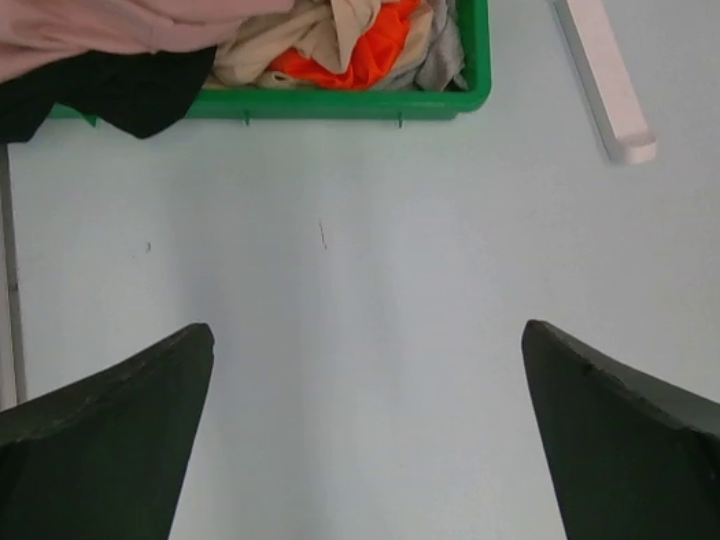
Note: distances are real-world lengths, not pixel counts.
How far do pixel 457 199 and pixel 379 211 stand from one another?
0.215 feet

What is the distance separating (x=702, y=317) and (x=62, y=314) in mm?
514

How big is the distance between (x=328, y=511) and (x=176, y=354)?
12.99 inches

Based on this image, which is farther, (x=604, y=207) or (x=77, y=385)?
(x=604, y=207)

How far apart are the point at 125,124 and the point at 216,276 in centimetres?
12.9

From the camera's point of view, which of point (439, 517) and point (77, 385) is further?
point (439, 517)

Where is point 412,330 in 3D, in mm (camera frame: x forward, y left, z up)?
(425, -41, -48)

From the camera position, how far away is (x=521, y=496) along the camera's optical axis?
16.19 inches

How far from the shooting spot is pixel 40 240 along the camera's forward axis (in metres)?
0.429

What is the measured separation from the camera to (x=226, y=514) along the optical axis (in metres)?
0.406

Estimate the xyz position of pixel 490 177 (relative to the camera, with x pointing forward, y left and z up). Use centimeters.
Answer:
(44.2, -10.8, 7.7)

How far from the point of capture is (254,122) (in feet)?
1.456

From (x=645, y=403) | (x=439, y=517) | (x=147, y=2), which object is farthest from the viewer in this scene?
(x=439, y=517)

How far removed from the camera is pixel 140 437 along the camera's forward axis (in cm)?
10.4

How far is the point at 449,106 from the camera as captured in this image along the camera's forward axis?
1.275 feet

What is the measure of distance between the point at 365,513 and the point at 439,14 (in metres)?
0.385

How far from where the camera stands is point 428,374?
16.60 inches

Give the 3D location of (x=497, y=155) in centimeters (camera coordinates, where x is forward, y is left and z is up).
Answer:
(44.5, -11.5, 9.6)

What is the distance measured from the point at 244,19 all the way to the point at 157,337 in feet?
0.799

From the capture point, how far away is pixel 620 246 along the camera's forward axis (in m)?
0.436

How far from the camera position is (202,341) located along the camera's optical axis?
14.2cm

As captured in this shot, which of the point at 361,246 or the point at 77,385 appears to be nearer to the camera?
the point at 77,385

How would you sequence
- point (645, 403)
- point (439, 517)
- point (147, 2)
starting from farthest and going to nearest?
point (439, 517) > point (147, 2) > point (645, 403)
